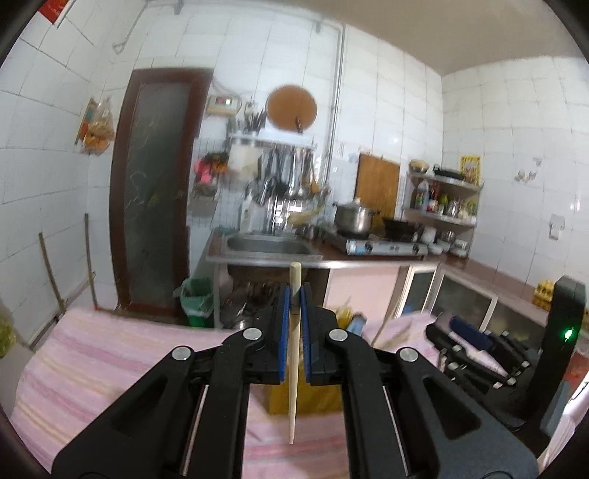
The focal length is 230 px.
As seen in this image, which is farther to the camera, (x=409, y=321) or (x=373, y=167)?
(x=373, y=167)

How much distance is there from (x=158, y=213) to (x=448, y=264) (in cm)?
206.7

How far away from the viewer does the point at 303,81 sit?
4.629 feet

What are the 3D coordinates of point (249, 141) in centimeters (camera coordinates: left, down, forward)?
(28.9, -59.7, 135.4)

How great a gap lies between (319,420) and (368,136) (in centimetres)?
184.8

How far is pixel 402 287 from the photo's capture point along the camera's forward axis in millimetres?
1362

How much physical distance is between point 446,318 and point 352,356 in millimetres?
186

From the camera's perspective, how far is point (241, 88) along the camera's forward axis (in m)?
1.308

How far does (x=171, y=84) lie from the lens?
3.821ft

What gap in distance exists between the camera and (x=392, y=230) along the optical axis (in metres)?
1.512

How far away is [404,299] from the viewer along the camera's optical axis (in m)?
1.377

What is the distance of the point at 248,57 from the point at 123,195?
4.371 ft

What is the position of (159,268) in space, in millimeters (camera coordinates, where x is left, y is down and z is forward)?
(994, 243, 1453)

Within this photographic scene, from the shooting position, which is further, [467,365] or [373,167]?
[373,167]

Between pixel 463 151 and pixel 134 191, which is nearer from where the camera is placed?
pixel 134 191

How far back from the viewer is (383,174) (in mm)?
1747

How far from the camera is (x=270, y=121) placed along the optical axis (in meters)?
1.408

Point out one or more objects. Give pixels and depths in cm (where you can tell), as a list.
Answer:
- pink striped cloth [110, 369]
- yellow utensil holder [313, 398]: 27.2 cm
- pale wooden chopstick [293, 354]
